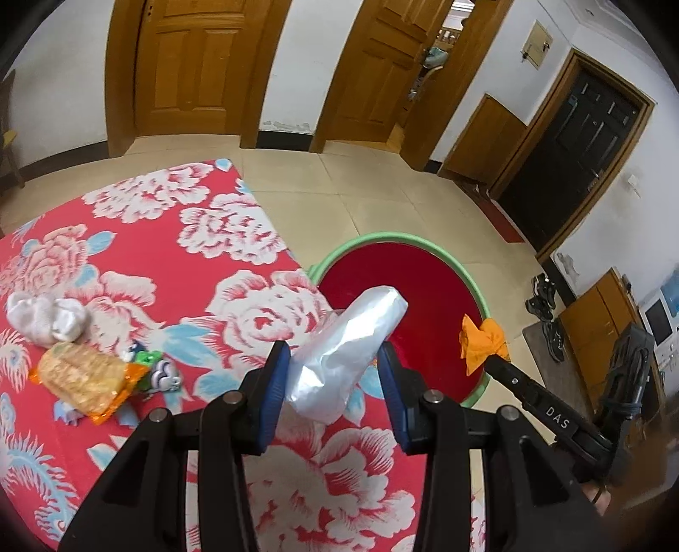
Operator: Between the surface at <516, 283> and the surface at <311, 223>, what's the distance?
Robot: 134.9 cm.
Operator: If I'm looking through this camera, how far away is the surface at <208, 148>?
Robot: 129.0 cm.
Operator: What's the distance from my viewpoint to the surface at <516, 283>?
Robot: 142.0 cm.
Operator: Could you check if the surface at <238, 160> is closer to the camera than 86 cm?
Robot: Nope.
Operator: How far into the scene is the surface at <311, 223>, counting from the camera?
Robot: 114.0 cm.
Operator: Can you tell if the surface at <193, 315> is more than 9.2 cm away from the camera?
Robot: Yep.
